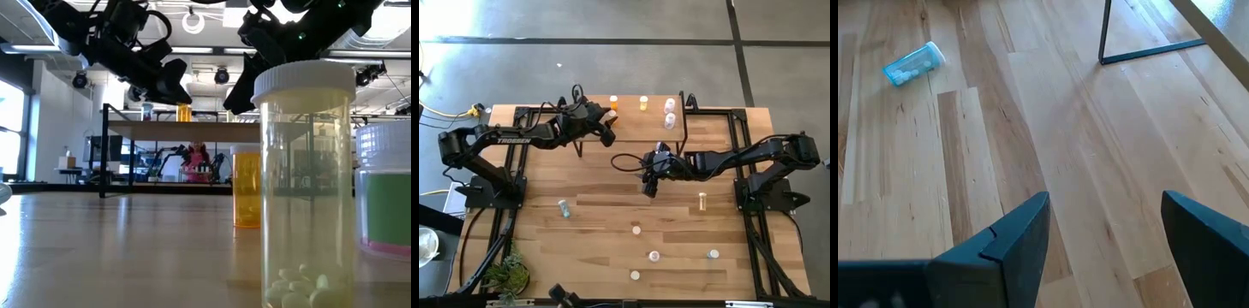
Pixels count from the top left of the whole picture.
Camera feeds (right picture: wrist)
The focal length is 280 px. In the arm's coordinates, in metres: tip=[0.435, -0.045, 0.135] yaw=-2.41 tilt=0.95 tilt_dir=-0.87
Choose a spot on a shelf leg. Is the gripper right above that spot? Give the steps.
Shelf leg: pixel (1105, 35)
Spot straight below the gripper: (1088, 271)
Offset right in the image ~ 0.017 m
Offset up in the image ~ 0.256 m
Image right, in the arm's axes = (cos(yaw), sin(yaw)) = (cos(-2.41), sin(-2.41)) = (-0.744, -0.668)
Image up, in the arm's axes = (-sin(yaw), cos(yaw)) = (0.668, -0.744)
Move = offset right * image right + offset up * image up = 0.017 * (-0.744, -0.668) + 0.256 * (0.668, -0.744) = (0.158, -0.202) m
Goal = tip + move = (0.435, -0.045) + (0.158, -0.202) = (0.593, -0.247) m
Distance to move = sqrt(0.158**2 + (-0.202)**2) = 0.256 m
Lined up (within 0.02 m)? 0.256 >= 0.02, so no
